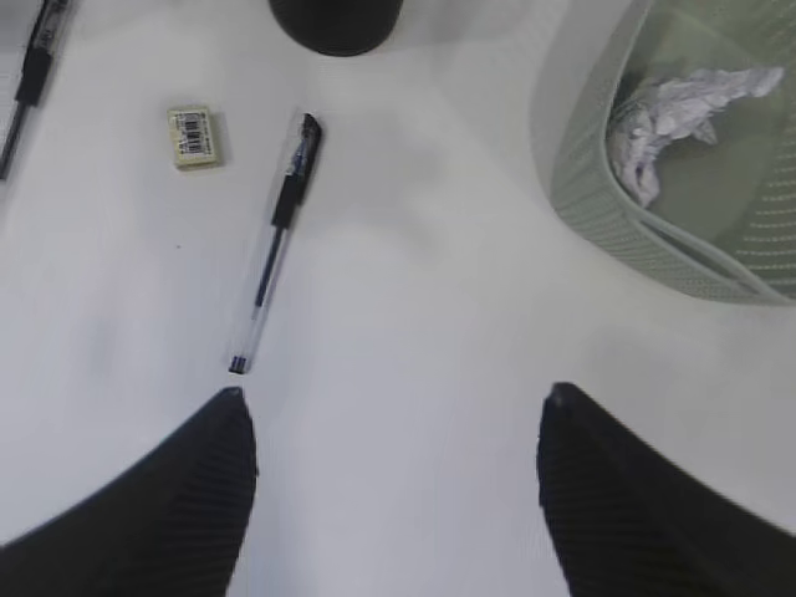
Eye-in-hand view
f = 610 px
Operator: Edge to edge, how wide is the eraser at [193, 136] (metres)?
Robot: Around 0.024 metres.
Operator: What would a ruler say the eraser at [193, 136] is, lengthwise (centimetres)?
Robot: Around 3.4 centimetres.
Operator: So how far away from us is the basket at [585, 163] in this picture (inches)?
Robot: Around 11.8 inches.
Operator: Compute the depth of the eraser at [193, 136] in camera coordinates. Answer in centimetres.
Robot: Around 33.3 centimetres.
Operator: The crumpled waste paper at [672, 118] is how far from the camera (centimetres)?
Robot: Around 32.1 centimetres.
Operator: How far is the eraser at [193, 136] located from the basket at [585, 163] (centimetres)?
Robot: Around 20.7 centimetres.
